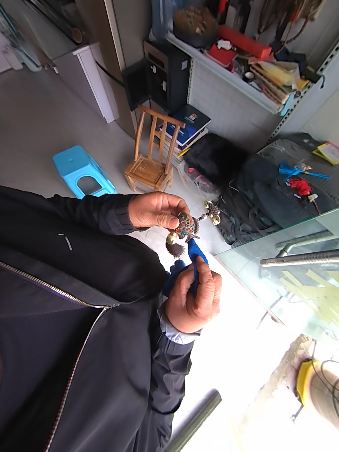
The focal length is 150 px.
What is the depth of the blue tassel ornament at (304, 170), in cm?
85.8
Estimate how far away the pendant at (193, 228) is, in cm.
27.4
